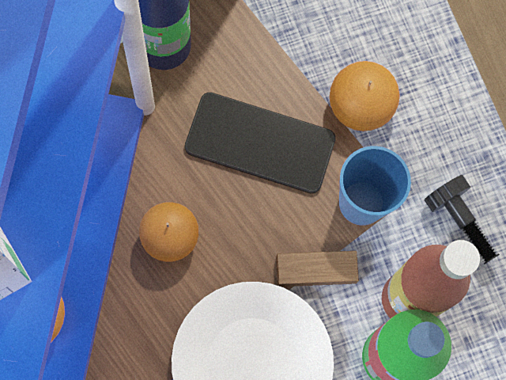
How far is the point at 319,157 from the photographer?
1109mm

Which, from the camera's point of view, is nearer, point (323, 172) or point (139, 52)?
point (139, 52)

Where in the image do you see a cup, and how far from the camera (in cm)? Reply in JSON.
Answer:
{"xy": [372, 184], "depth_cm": 110.6}

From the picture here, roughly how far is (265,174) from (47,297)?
36.2 cm

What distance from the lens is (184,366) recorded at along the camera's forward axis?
1042 mm

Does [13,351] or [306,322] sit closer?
[13,351]

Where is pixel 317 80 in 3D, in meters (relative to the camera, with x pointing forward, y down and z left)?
(1.139, -0.120, -0.071)

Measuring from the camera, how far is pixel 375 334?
3.304 ft

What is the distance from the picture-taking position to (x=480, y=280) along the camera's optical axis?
1091mm

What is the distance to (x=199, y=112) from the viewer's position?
111.6 cm

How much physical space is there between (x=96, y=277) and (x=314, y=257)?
0.224 metres

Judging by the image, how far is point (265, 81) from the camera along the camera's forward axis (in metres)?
1.136

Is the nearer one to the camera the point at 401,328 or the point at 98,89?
the point at 98,89

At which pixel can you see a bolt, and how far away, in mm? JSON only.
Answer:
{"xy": [461, 214], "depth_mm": 1074}

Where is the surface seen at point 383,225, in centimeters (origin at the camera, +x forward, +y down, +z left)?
(110.2, 3.7, -13.9)

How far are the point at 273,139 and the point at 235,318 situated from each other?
7.70 inches

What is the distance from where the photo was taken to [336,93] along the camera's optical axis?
1081 mm

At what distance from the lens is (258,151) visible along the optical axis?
3.634ft

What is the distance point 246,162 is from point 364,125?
0.131 meters
